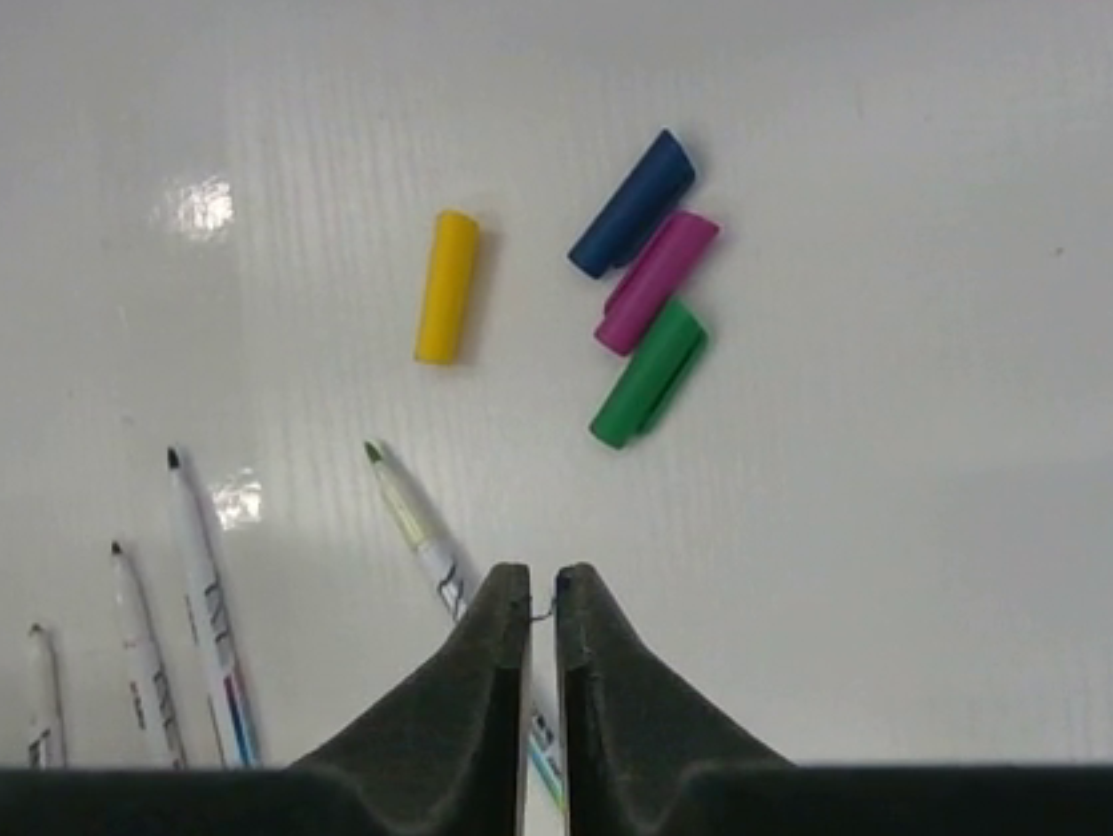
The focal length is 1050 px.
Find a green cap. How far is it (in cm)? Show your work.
Pixel: (677, 339)
Endpoints: (608, 446), (691, 315)
Span in the image = √((691 - 608)² + (446 - 315)²) = 155 px
True span ≈ 4.0 cm
Distance = focal length · true span / span in the image = 1050 · 4.0 / 155 = 27.1 cm
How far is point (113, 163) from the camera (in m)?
0.33
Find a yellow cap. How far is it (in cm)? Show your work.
Pixel: (459, 232)
Endpoints: (433, 364), (460, 214)
Span in the image = √((460 - 433)² + (364 - 214)²) = 152 px
True span ≈ 4.1 cm
Distance = focal length · true span / span in the image = 1050 · 4.1 / 152 = 28.3 cm
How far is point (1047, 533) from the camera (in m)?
0.26
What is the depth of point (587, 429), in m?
0.29
